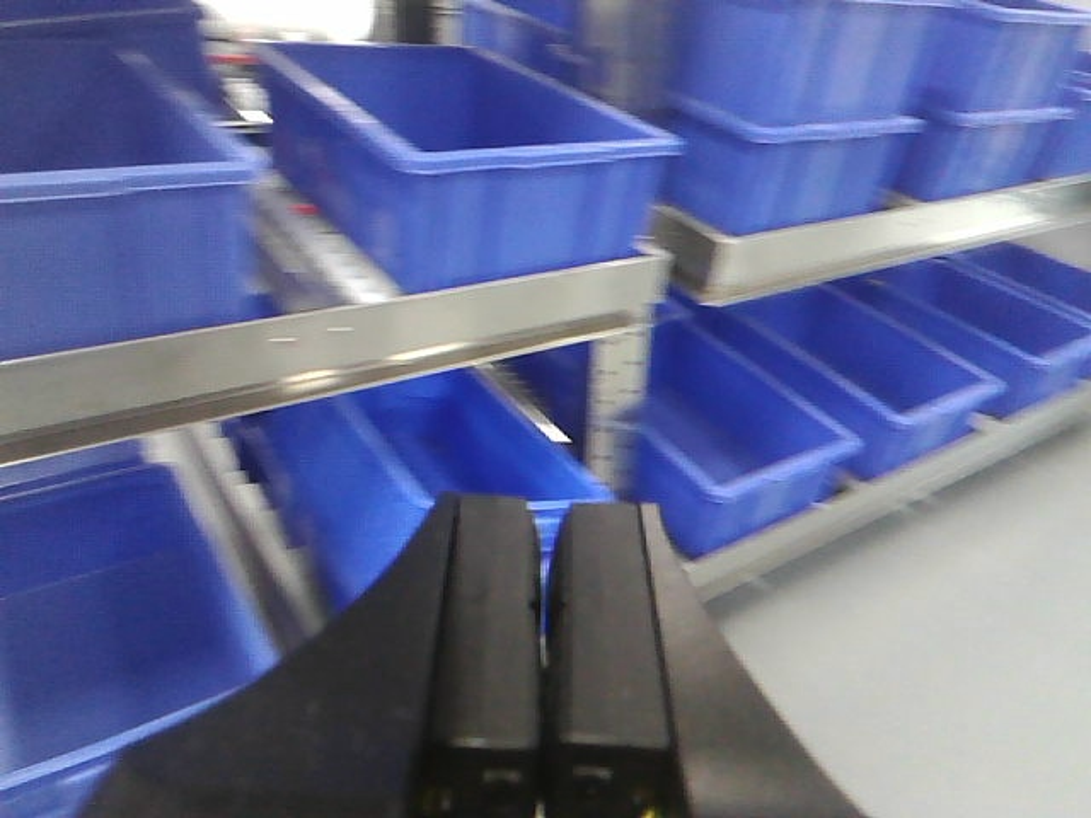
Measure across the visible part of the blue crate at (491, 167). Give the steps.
Actual span ≈ 46.8 cm
Edges: (280, 167), (662, 167)
Span in the image = 662 − 280 = 382 px
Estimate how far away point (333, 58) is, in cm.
133.3
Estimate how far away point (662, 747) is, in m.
0.076
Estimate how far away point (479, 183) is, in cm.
83.3
